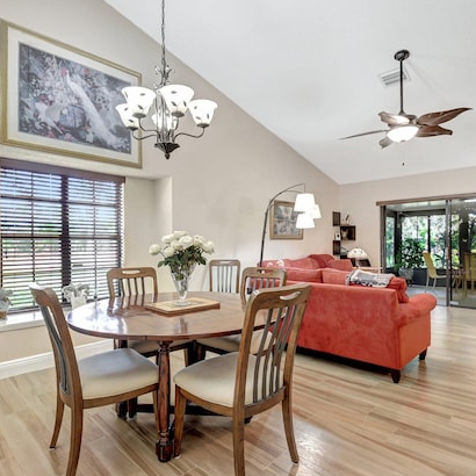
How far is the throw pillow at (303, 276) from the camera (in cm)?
363.4
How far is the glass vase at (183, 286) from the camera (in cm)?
240.2
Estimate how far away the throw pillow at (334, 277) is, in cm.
341.0
